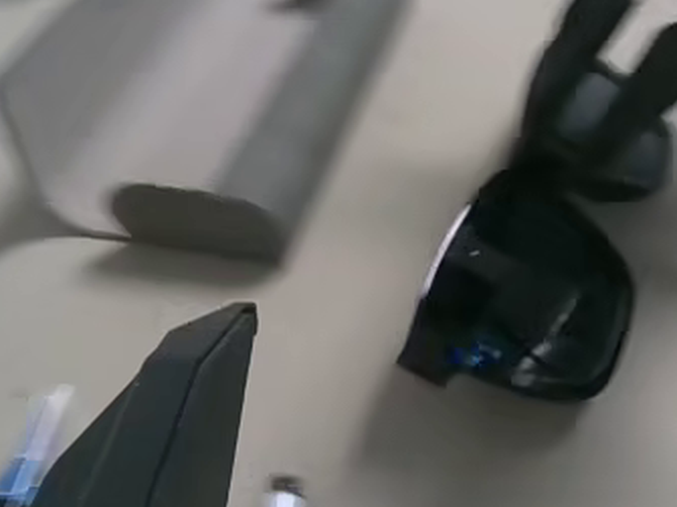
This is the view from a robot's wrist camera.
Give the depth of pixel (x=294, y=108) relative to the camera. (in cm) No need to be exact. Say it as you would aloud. Twenty-seven centimetres.
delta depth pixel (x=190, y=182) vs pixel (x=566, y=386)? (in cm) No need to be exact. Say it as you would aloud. Nine centimetres.
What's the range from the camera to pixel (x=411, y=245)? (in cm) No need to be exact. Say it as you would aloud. Twenty-five centimetres.
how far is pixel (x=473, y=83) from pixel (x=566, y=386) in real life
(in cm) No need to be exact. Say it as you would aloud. Fifteen centimetres.
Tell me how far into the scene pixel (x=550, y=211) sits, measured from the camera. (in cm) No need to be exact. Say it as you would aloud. Twenty-two centimetres.
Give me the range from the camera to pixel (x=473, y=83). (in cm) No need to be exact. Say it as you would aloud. Thirty-one centimetres.
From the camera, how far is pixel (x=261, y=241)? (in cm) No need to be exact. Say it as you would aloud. Twenty-five centimetres.
